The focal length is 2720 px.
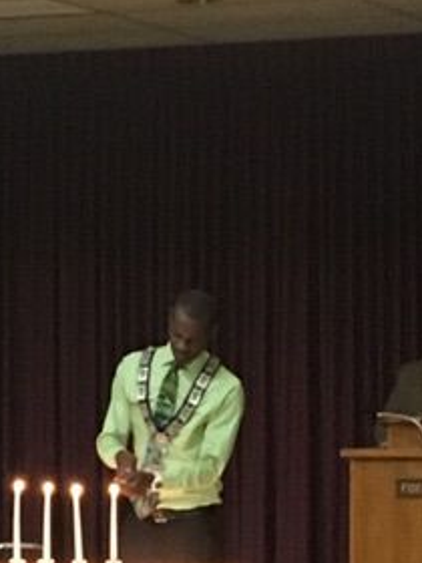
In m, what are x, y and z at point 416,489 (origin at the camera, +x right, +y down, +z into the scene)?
(0.86, 0.87, 11.38)

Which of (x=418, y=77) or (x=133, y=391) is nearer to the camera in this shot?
(x=133, y=391)

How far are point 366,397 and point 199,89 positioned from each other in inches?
69.7

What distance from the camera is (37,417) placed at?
549 inches

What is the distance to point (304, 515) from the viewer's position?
1337 cm

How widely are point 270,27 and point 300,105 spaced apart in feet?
1.60

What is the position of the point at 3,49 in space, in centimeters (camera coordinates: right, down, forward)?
(-106, -118, 1387)

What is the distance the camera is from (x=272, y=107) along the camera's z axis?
13.6 m

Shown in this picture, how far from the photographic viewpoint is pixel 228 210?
13.6 meters

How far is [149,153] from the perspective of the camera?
13772mm

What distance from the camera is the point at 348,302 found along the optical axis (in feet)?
44.0

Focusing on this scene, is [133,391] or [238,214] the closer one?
[133,391]

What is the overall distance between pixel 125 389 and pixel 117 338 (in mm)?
3945

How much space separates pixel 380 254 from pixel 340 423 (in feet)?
2.79

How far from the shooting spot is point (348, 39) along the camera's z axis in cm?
1347

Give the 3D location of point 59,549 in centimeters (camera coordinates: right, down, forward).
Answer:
(-76, 135, 1368)

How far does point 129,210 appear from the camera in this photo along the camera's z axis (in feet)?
45.3

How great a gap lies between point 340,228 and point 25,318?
5.74 feet

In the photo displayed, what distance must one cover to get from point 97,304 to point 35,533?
3.97ft

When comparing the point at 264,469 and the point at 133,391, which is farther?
the point at 264,469

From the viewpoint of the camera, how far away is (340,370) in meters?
13.4
